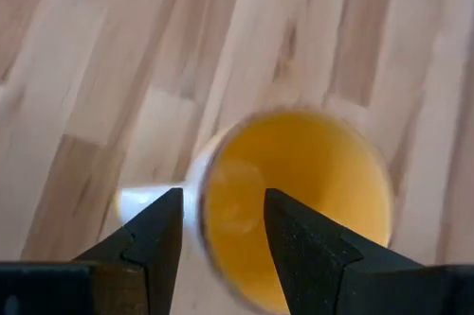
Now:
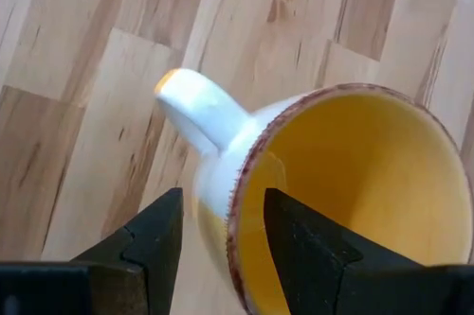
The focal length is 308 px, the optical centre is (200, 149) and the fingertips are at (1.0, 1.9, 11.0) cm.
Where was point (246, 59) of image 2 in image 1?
[256, 110]
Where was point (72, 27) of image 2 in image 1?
[117, 87]
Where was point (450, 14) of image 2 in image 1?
[428, 67]
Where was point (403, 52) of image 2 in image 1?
[389, 100]
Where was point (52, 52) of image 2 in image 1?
[101, 107]
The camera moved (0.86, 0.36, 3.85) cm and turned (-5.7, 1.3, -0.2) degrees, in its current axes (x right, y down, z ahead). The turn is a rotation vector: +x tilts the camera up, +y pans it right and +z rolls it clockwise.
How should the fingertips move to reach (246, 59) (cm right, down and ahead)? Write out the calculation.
In image 1: (256, 110)
Lens distortion: small
With the camera's turn undone = (256, 110) rotated by (5.7, -1.3, 0.2) degrees = (250, 79)
Disparity in y = 79 − 59 = 20 px
Pixels from centre = 79 − 149 = -70 px
Depth = (focal length × move down − pixels from centre × move ahead) / disparity = (308 × 0.36 − (-70) × 3.85) / 20 = (110.88 − (-269.5)) / 20 = 380.38 / 20 = 19.0 cm
Right of the camera = (x − centre x) × depth / focal length = (246 − 200) × 19.0 / 308 = 2.8 cm
Down from the camera = (y − centre y) × depth / focal length = (59 − 149) × 19.0 / 308 = -5.6 cm
Offset = (right, down, depth) − fingertips = (2.8, -5.6, 19.0) − (1.0, 1.9, 11.0) = (1.8, -7.5, 8.0) cm
Between the fingers? no
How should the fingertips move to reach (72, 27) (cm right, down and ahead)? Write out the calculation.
In image 1: (117, 87)
Lens distortion: small
With the camera's turn undone = (117, 87) rotated by (5.7, -1.3, 0.2) degrees = (107, 54)
Disparity in x = 107 − 72 = 35 px
Pixels from centre = 107 − 200 = -93 px
Depth = (focal length × move right − pixels from centre × move ahead) / disparity = (308 × 0.86 − (-93) × 3.85) / 35 = (264.88 − (-358.05)) / 35 = 622.93 / 35 = 17.8 cm
Right of the camera = (x − centre x) × depth / focal length = (72 − 200) × 17.8 / 308 = -7.4 cm
Down from the camera = (y − centre y) × depth / focal length = (27 − 149) × 17.8 / 308 = -7.1 cm
Offset = (right, down, depth) − fingertips = (-7.4, -7.1, 17.8) − (1.0, 1.9, 11.0) = (-8.4, -9.0, 6.8) cm
Between the fingers? no
